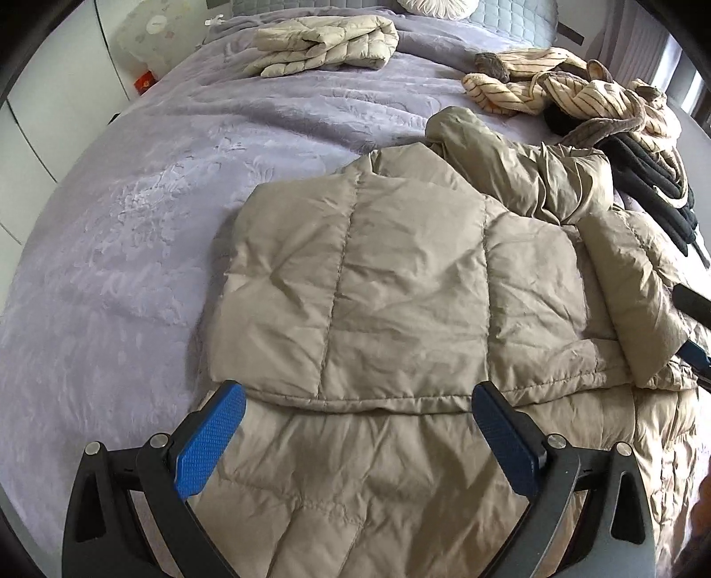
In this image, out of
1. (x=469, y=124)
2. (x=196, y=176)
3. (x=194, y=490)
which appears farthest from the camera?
(x=196, y=176)

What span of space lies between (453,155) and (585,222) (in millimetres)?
144

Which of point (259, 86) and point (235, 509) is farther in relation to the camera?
point (259, 86)

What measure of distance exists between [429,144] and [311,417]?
0.858ft

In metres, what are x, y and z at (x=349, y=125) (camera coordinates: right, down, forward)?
(-0.012, -0.223, 0.292)

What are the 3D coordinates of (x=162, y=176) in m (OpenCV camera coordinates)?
(-0.271, -0.176, 0.278)

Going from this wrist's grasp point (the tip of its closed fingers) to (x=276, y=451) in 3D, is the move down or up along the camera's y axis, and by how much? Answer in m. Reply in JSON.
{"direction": "down", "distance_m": 0.053}

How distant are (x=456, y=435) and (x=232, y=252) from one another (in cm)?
19.4

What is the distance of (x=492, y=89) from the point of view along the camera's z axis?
305mm

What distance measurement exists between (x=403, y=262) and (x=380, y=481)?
0.437ft

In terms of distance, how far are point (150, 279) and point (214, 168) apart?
0.512 ft

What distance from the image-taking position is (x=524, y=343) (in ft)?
0.476

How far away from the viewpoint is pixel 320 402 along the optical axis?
14.7 centimetres

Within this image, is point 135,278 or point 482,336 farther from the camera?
point 135,278

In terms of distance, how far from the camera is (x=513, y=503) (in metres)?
0.111

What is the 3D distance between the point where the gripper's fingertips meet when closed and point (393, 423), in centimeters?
4.3

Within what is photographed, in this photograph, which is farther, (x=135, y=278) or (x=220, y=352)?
(x=135, y=278)

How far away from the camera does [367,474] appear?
0.436ft

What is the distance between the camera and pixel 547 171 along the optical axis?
0.200 m

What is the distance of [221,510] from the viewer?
114mm

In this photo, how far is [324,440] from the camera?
0.471 feet

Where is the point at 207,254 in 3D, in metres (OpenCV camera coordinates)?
(-0.135, -0.044, 0.217)

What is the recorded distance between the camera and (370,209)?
182 millimetres

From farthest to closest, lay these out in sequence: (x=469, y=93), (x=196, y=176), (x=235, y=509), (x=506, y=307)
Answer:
(x=469, y=93) → (x=196, y=176) → (x=506, y=307) → (x=235, y=509)

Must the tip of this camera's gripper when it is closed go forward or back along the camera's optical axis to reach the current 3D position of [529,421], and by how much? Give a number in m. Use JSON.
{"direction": "back", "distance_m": 0.059}

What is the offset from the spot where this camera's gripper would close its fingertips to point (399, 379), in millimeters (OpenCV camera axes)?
(23, 8, 19)

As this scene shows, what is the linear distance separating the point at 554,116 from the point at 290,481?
618mm
